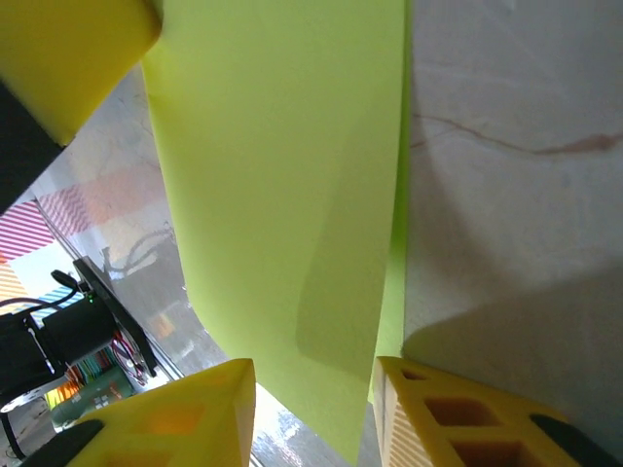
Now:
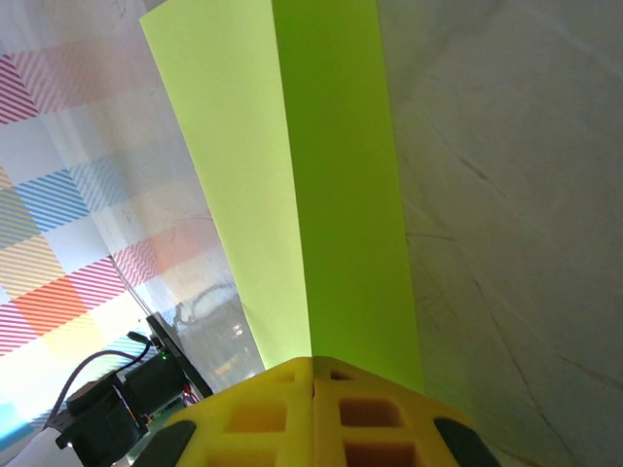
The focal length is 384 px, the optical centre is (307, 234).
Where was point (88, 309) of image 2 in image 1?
[7, 259]
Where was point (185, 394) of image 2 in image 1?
[115, 342]
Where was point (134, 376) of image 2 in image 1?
[54, 319]
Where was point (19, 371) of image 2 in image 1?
out of view
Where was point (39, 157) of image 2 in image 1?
out of view
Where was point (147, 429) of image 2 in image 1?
[68, 379]
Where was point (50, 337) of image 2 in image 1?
out of view
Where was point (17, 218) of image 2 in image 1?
out of view
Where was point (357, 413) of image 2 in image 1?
on the gripper
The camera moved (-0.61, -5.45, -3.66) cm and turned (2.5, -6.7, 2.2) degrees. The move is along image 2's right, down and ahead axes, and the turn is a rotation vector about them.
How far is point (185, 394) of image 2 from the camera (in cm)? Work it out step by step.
Same point in image 1: (115, 342)
Lens distortion: small
Without the rotation = (115, 342) rotated by (-2.5, 6.7, -2.2) degrees = (170, 361)
Shift in y = 361 - 394 = -33 px
Pixels from centre = 361 - 234 = 127 px
Depth = (focal length · move down - pixels from centre · move ahead) / shift = (384 · (-5.45) - 127 · (-3.66)) / (-33) = (-2092.8 - (-464.82)) / (-33) = -1627.98 / (-33) = 49.3 cm
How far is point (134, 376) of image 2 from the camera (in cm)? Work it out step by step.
Same point in image 1: (54, 319)
Lens distortion: small
Without the rotation = (54, 319) rotated by (-2.5, 6.7, -2.2) degrees = (115, 339)
Shift in y = 339 - 376 = -37 px
Pixels from centre = 339 - 234 = 105 px
Depth = (focal length · move down - pixels from centre · move ahead) / shift = (384 · (-5.45) - 105 · (-3.66)) / (-37) = (-2092.8 - (-384.3)) / (-37) = -1708.5 / (-37) = 46.2 cm
